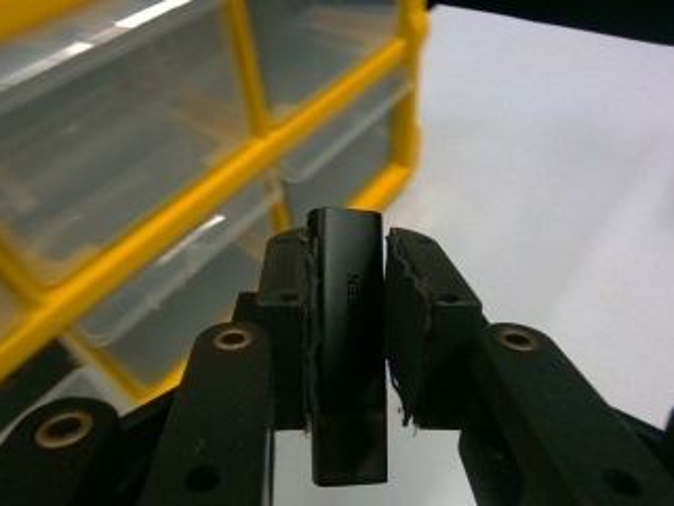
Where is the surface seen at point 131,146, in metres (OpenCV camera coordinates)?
(-0.077, -0.040, 0.166)

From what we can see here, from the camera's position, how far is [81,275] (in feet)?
0.554

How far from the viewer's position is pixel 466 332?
0.248 ft

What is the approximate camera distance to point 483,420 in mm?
71

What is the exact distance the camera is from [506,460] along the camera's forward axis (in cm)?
6.4

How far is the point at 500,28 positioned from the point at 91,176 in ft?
1.692

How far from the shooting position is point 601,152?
0.382 meters

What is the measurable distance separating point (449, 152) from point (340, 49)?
0.596 ft

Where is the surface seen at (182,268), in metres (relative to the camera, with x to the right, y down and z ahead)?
(-0.069, 0.007, 0.200)

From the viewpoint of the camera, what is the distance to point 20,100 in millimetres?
122

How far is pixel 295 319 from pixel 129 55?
124 millimetres

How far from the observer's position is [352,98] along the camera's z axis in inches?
10.07

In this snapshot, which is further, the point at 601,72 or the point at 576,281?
the point at 601,72

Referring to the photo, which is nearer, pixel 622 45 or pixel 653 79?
pixel 653 79

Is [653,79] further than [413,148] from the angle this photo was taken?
Yes

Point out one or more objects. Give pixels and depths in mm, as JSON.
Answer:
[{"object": "yellow case", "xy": [70, 211], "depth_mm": 156}, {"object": "small black block", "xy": [344, 338], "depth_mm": 88}]

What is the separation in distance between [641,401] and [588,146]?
0.221 metres

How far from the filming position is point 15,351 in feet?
0.508
